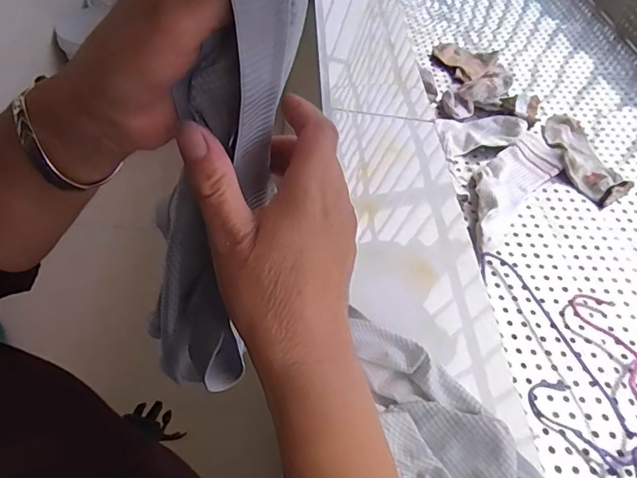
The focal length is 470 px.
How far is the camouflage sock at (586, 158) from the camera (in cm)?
76.3
